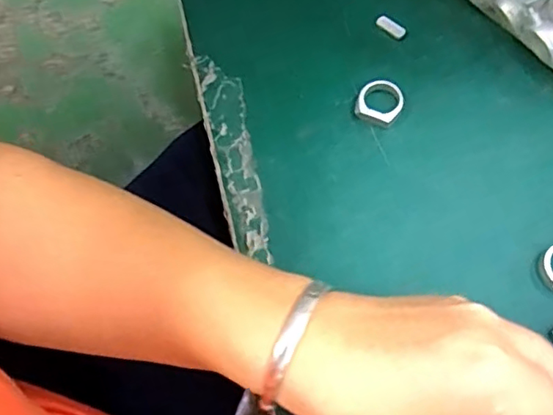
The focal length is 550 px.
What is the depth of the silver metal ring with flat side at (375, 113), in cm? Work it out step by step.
Opposite edges: (357, 94), (402, 109)
True size ≈ 2.8 cm
Size in pixels = sqrt((402 - 357)^2 + (109 - 94)^2) = 47 px
Depth = focal length * true size / size in pixels = 550 * 2.8 / 47 = 32.8 cm
